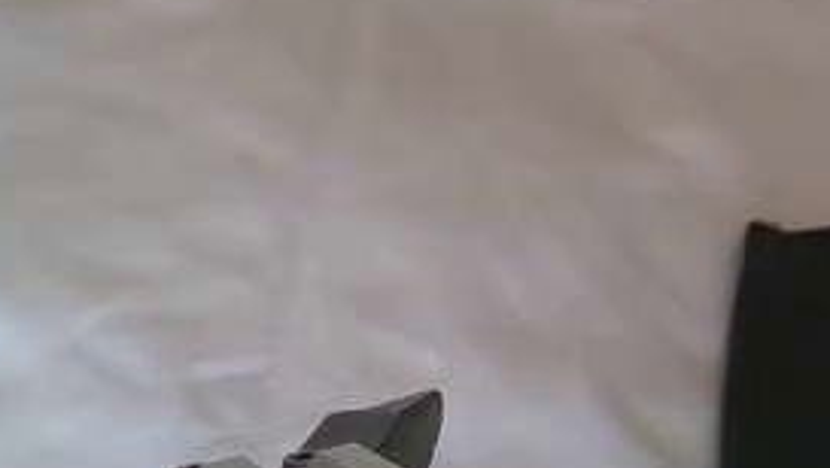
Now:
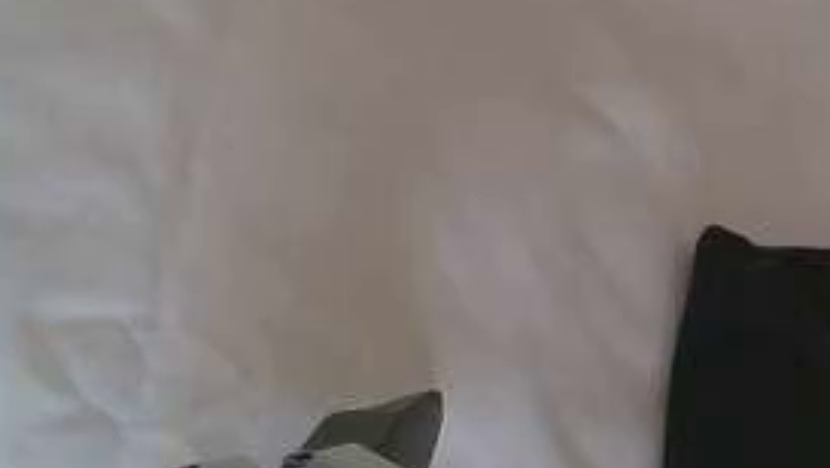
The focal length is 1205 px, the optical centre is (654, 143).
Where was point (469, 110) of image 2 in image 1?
[529, 172]
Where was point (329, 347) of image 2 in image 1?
[411, 369]
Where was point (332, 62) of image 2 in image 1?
[407, 160]
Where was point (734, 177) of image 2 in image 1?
[794, 175]
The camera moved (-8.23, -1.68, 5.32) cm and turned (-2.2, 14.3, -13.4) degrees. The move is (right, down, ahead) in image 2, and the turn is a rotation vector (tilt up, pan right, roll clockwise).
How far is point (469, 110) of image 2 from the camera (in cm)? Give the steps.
Match in image 1: (529, 172)
Lens distortion: small
With the camera's turn undone = (529, 172) rotated by (2.2, -14.3, 13.4) degrees = (215, 58)
Disparity in x = 215 − 469 = -254 px
Pixels from centre = 215 − 654 = -439 px
Depth = (focal length × move right − pixels from centre × move ahead) ÷ disparity = (1205 × (-8.23) − (-439) × 5.32) ÷ (-254) = (-9917.15 − (-2335.48)) ÷ (-254) = -7581.67 ÷ (-254) = 29.8 cm
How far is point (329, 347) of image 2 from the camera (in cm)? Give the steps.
Match in image 1: (411, 369)
Lens distortion: small
With the camera's turn undone = (411, 369) rotated by (2.2, -14.3, 13.4) degrees = (33, 235)
Disparity in x = 33 − 329 = -296 px
Pixels from centre = 33 − 654 = -621 px
Depth = (focal length × move right − pixels from centre × move ahead) ÷ disparity = (1205 × (-8.23) − (-621) × 5.32) ÷ (-296) = (-9917.15 − (-3303.72)) ÷ (-296) = -6613.43 ÷ (-296) = 22.3 cm
